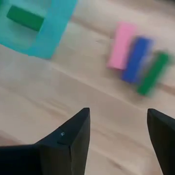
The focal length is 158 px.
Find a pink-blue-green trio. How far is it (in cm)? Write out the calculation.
Pixel: (137, 53)
Endpoints: (113, 41), (160, 78)
Apparent size = √((160 - 113)² + (78 - 41)²) = 60 px
True size ≈ 9.4 cm
Depth = focal length · true size / apparent size = 158 · 9.4 / 60 = 24.8 cm
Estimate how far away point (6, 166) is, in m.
0.04
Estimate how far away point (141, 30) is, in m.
0.26
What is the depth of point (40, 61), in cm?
27.6
